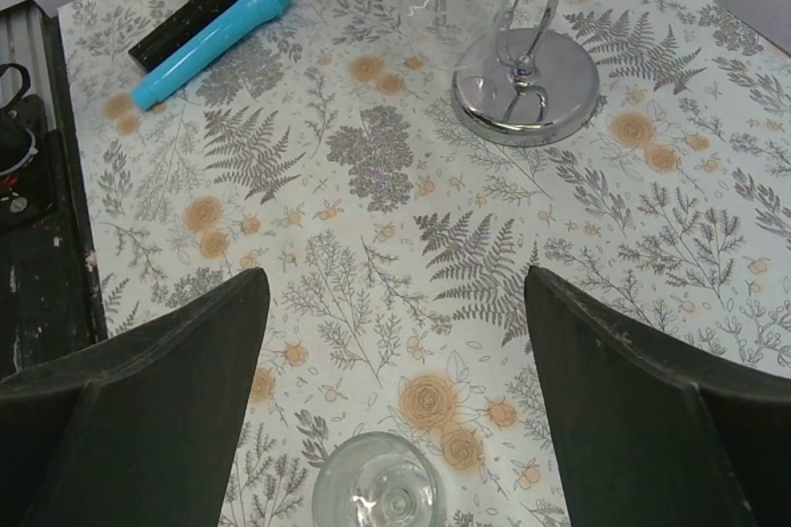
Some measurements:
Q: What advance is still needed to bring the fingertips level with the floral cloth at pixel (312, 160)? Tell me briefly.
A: Roughly 30.3 cm ahead of the tips.
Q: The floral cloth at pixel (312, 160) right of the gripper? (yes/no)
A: no
